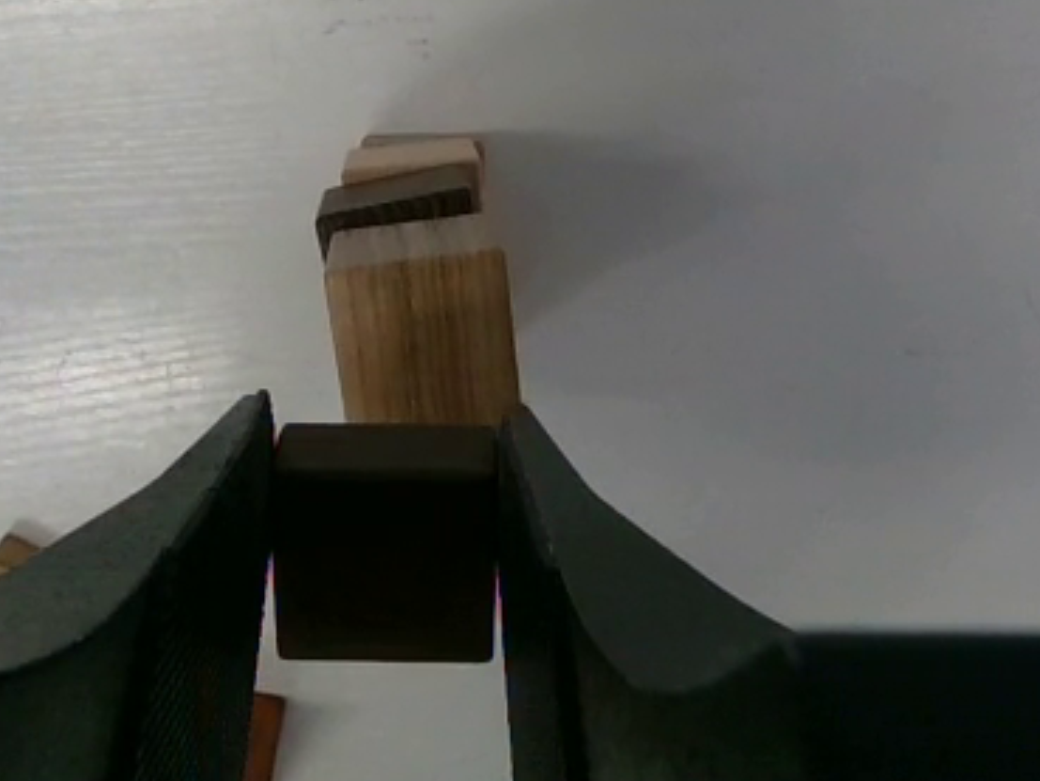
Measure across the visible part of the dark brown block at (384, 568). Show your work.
True span ≈ 3.1 cm
Endpoints: (384, 427), (384, 661)
Span in pixels = 661 − 427 = 234 px
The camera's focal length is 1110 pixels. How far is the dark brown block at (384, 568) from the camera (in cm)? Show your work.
Distance from the camera = focal length × true span / span in pixels = 1110 × 3.1 / 234 = 14.7 cm
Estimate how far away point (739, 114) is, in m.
0.276
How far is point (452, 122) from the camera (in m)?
0.276
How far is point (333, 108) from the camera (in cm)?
27.5
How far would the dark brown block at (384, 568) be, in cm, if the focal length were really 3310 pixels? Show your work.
Distance from the camera = focal length × true span / span in pixels = 3310 × 3.1 / 234 = 43.9 cm
